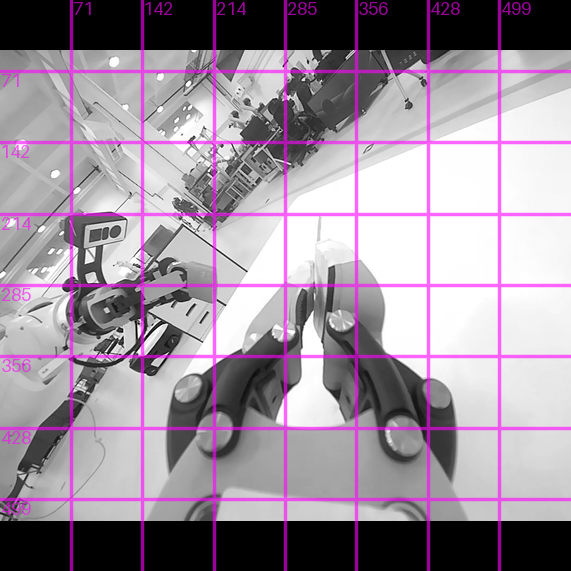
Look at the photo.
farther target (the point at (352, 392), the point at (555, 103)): The point at (555, 103)
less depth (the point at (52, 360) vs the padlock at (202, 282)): The padlock at (202, 282)
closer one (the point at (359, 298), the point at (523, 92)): The point at (359, 298)
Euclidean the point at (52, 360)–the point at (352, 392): 16.8 in
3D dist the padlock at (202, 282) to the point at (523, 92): 81.7 in
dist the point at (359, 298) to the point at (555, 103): 13.7 in
